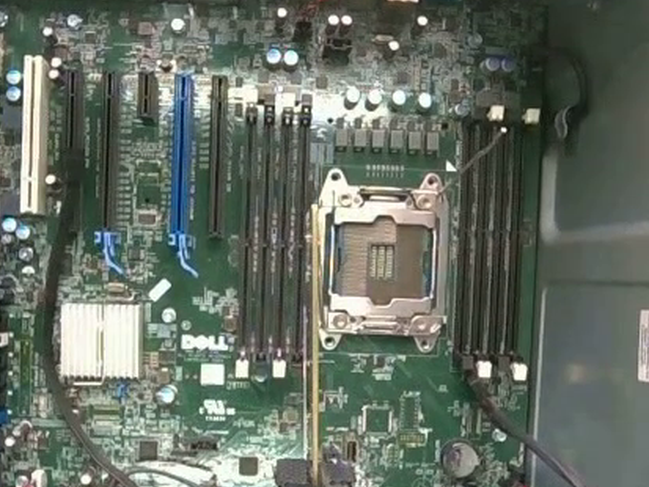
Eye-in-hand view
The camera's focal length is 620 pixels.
For this photo, is the surface at <395, 151> or the surface at <632, 239> closer to the camera? The surface at <632, 239>.
Tell me the distance from the camera to the surface at <289, 5>. No need to be exact. Don't use digits. Fourteen inches.
Estimate the distance from the camera to the surface at <143, 101>. No need to be exact. Don't use digits. Fourteen inches.
Work out how far the surface at <183, 27> is from the camera's viewpoint. No need to be exact. Don't use digits. Fourteen inches.
Say how far the surface at <395, 151> is from the surface at <143, 101>. No need to be exact. Don't use digits. Six inches.
What's the depth of the surface at <214, 88> in this frame? No need to be exact. Don't use digits. Fourteen inches.
